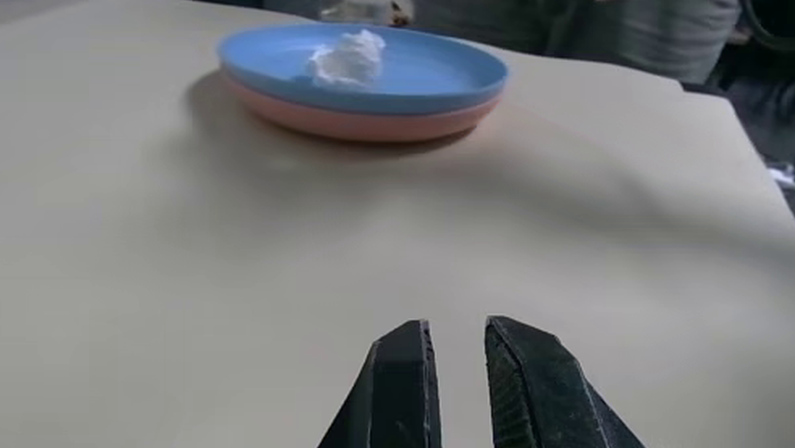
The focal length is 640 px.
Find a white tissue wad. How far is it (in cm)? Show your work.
Location: (346, 65)
Edge pixels: (309, 59), (382, 59)
Span in pixels = 382 - 309 = 73 px
Real span ~ 5.1 cm
Distance from the camera = focal length * real span / span in pixels = 640 * 5.1 / 73 = 44.7 cm
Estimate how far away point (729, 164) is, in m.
0.404
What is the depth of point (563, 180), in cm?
35.6
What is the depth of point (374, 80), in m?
0.448
